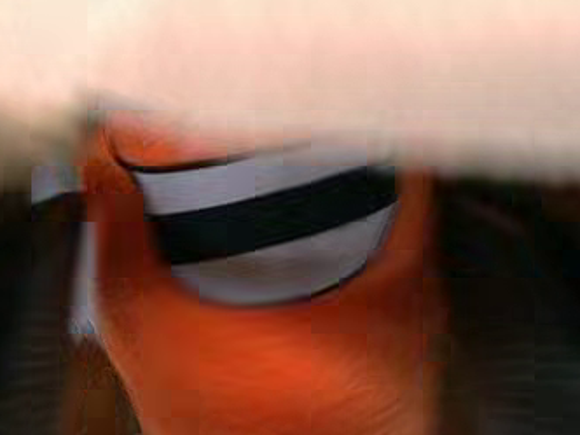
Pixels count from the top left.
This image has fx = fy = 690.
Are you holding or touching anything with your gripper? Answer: I can't tell, because the view is too blurry and close to make out my gripper clearly.
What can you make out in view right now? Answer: an orange object with a striped patch, a blurry pale shape, dark areas at the sides
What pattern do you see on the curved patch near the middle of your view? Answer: It has a slanted black band between two pale grey bands.
How far from the point seen at x=269, y=383 is point x=407, y=248? Answer: Somewhere around 1.0 inches.
At what distance from the camera does the point seen at x=269, y=383 appear? Answer: I'd estimate 3.6 inches.
Need depth of point x=535, y=315 from the camera. Answer: I'd say 3.0 inches.
Point x=388, y=273 is how far from the camera? Answer: Somewhere near 3.7 inches.
